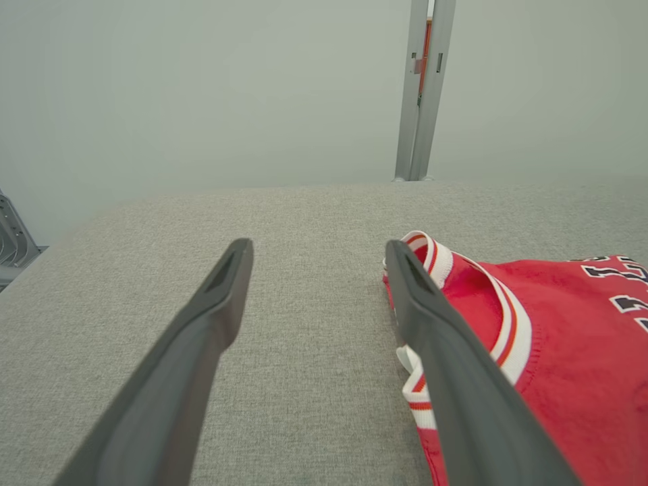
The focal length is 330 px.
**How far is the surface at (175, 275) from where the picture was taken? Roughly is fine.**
30 cm

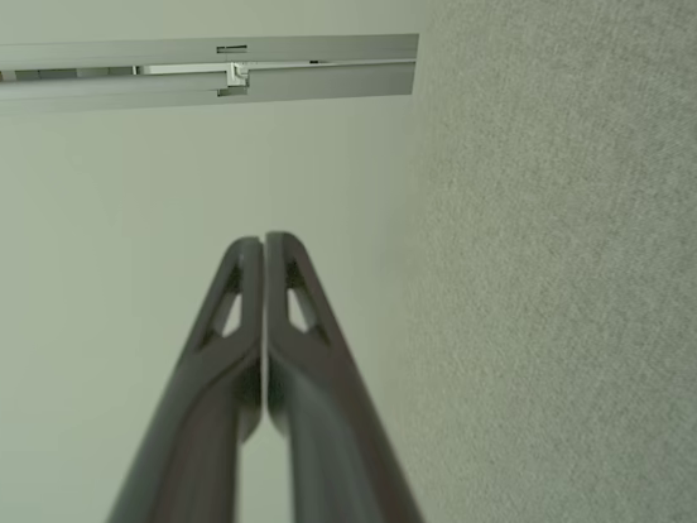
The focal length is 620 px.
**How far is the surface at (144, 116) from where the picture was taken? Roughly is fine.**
71 cm

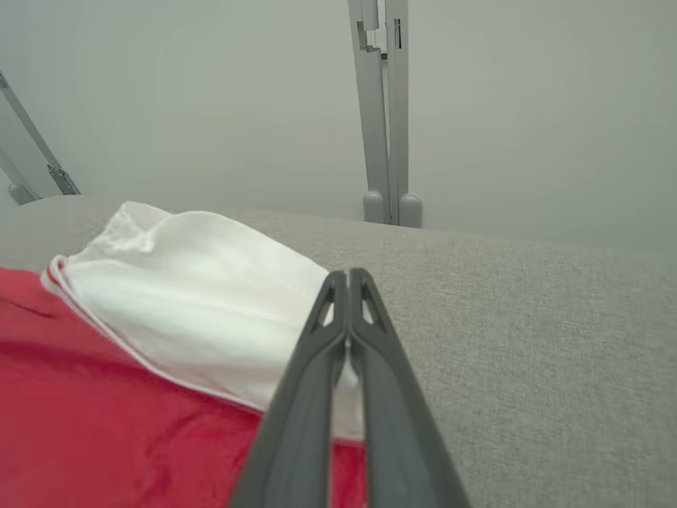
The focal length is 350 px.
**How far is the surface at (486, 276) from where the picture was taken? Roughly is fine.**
26 cm

